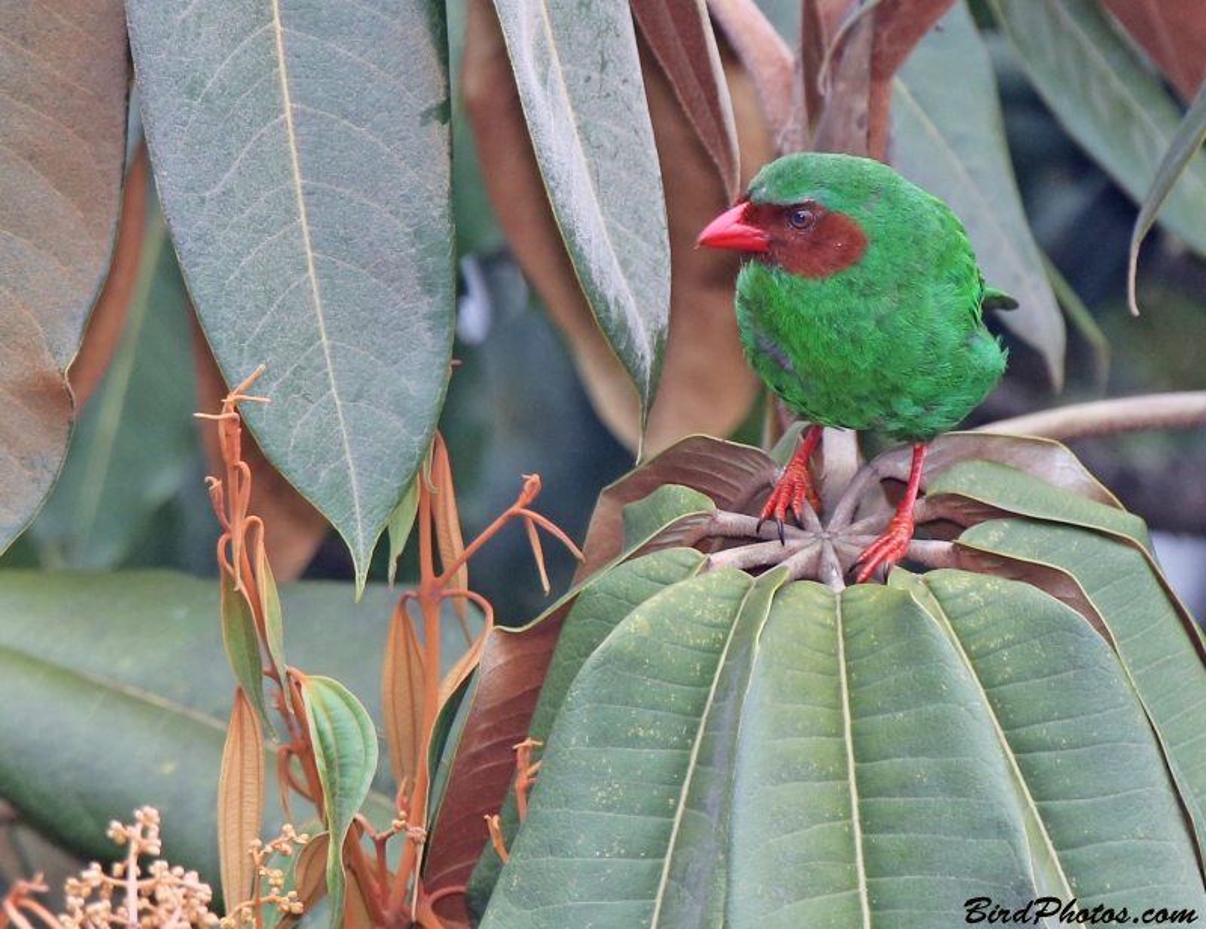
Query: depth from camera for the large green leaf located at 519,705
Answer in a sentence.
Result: The camera's distance to the large green leaf located at 519,705 comes out to 50.8 cm.
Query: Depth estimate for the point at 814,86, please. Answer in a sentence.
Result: Seen from the camera, the point at 814,86 lies at a depth of 60.8 cm.
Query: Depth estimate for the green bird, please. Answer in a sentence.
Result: Looking through the camera, the green bird is about 58.9 cm away.
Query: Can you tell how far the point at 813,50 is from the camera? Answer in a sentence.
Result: In this image, the depth of the point at 813,50 is roughly 59.7 cm.
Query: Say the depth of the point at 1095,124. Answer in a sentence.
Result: The point at 1095,124 sits 77.4 cm from the camera.
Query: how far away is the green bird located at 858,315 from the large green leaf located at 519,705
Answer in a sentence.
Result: The distance of the large green leaf located at 519,705 from the green bird located at 858,315 is about 17.0 cm.
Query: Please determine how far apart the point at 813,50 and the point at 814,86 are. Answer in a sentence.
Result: A string stretched from the point at 813,50 to the point at 814,86 would measure 1.4 cm.
